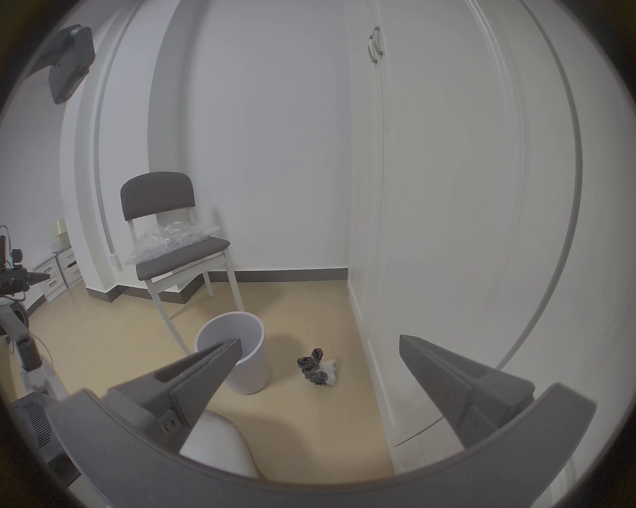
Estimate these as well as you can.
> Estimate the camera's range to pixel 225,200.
97.1 cm
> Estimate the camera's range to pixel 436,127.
18.4 cm
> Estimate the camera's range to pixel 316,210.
102.5 cm
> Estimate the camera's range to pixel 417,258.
28.2 cm
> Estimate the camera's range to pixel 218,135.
81.3 cm
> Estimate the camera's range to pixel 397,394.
31.5 cm
